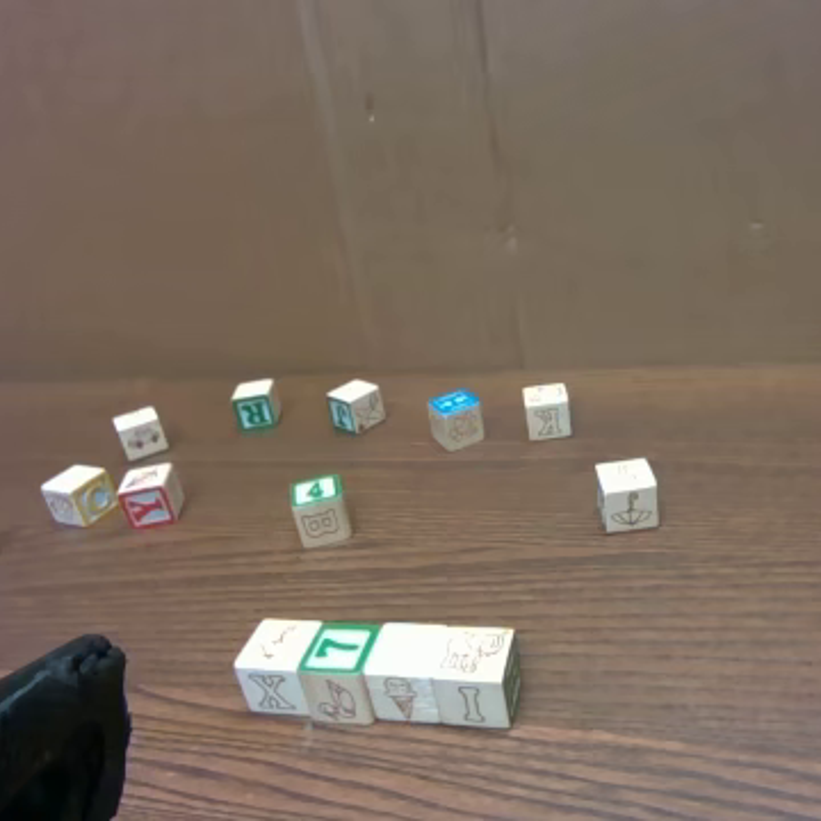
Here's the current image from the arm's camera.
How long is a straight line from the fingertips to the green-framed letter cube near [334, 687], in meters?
Something like 0.243 m.
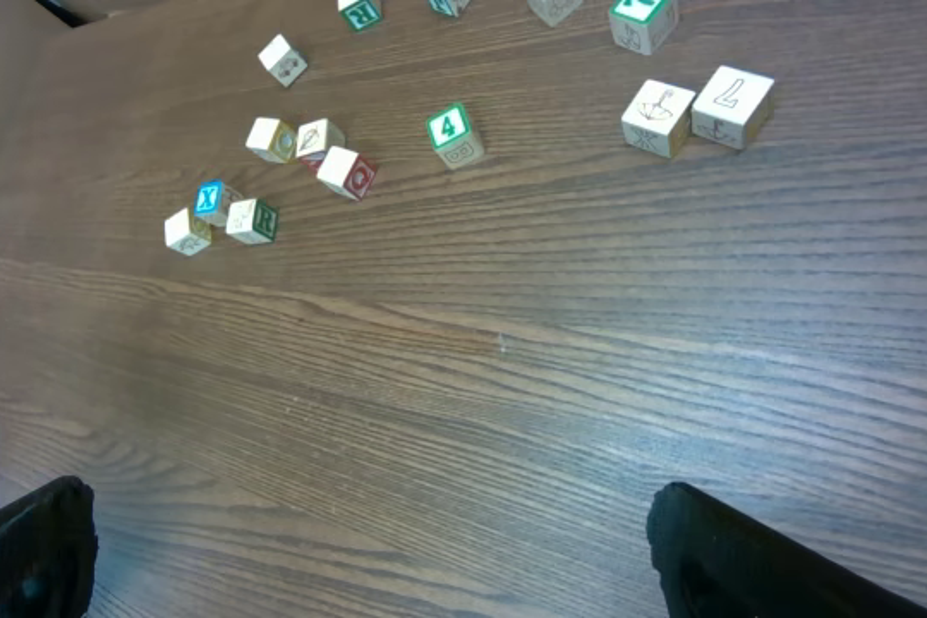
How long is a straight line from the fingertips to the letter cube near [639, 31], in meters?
Something like 0.367 m.
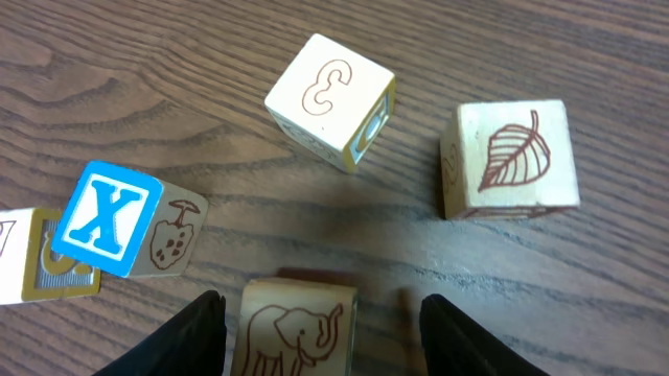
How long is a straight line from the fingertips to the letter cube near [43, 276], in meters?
Something like 0.093 m.
